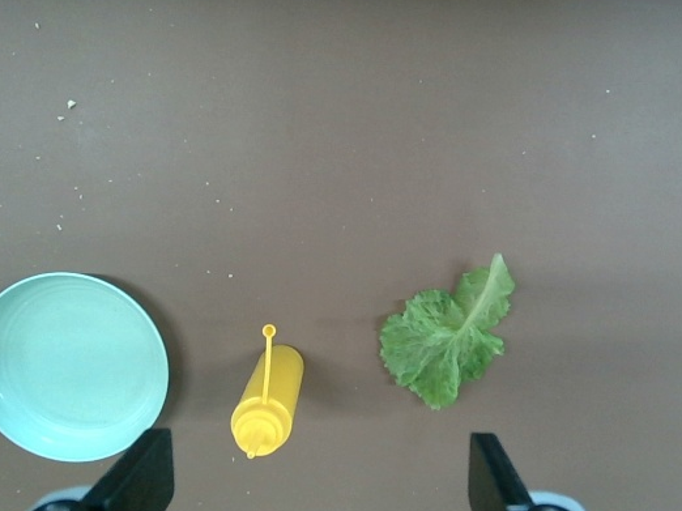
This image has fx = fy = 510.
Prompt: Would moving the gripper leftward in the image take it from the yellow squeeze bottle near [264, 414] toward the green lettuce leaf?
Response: no

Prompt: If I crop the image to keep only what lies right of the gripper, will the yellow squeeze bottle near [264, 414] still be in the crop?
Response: no

